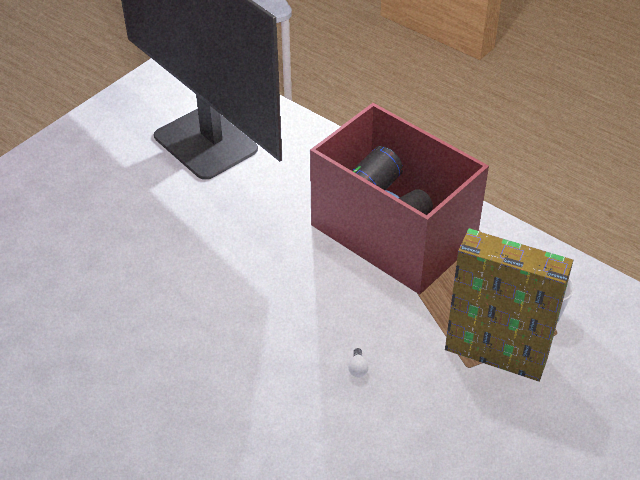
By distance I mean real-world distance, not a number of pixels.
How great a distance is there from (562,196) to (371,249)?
1563 millimetres

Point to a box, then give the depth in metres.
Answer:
(506, 303), 1.794 metres

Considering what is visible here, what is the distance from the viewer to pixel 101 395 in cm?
189.5

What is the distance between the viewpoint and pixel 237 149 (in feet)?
7.727

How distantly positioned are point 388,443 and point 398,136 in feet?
2.183

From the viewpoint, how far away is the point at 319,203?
212.3 cm

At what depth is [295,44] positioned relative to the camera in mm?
4072

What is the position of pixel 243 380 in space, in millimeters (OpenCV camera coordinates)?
(-146, 268, 1917)

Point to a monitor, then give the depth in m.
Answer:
(219, 74), 2.146 m

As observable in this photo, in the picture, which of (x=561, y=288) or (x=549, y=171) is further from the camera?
(x=549, y=171)

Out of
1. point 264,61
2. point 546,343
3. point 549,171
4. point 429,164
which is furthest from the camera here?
point 549,171

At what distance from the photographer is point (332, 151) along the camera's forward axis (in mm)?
2093

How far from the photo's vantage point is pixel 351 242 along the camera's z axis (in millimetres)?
2123

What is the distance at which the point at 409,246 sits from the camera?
6.518ft

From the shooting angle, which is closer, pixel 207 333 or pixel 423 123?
pixel 207 333

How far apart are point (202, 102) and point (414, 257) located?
652 mm

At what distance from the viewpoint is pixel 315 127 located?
7.950ft

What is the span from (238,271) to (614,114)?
2.151 meters

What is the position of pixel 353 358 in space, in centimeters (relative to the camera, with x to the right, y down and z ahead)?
(6.4, 22.5, 191.0)
